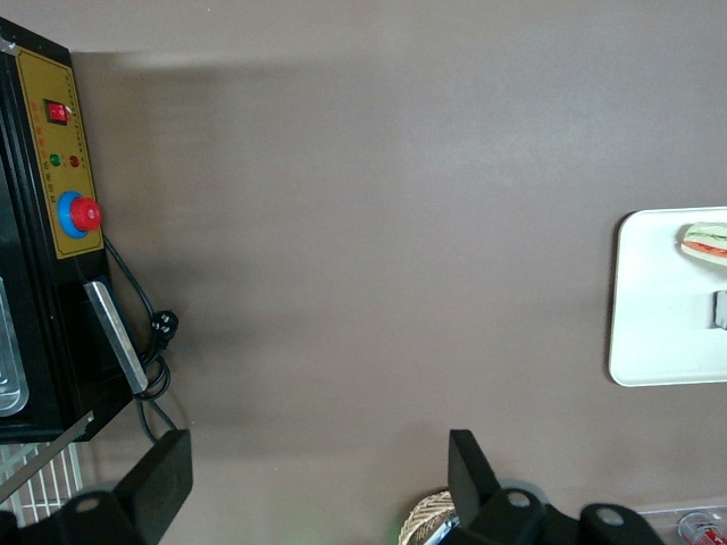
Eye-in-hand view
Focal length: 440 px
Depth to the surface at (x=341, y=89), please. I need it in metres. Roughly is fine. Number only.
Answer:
0.55
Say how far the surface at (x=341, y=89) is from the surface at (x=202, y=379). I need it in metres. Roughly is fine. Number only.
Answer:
0.44
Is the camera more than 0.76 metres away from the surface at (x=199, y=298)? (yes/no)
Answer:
no
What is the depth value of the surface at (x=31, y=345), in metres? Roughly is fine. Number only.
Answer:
0.45
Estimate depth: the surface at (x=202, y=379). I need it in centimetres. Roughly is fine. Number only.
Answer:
63
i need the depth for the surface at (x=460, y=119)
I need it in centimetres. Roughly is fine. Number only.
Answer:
56
